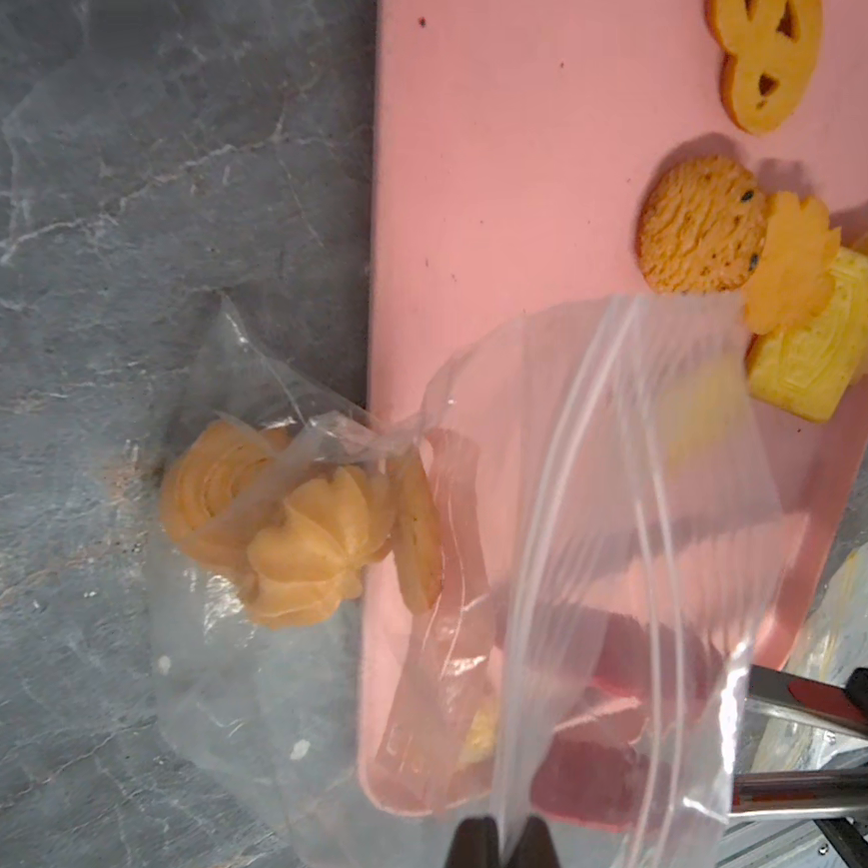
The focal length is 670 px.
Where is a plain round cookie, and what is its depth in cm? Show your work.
Position in the image: (705, 212)
Edges: (638, 224), (765, 224)
Size in the image = 765 - 638 = 127 px
True size ≈ 4.1 cm
Depth = focal length × true size / size in the image = 670 × 4.1 / 127 = 21.6 cm
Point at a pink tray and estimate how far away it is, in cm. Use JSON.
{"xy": [545, 50], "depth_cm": 17.3}
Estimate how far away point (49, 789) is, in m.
0.198
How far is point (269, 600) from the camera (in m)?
0.160
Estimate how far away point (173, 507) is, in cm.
16.7
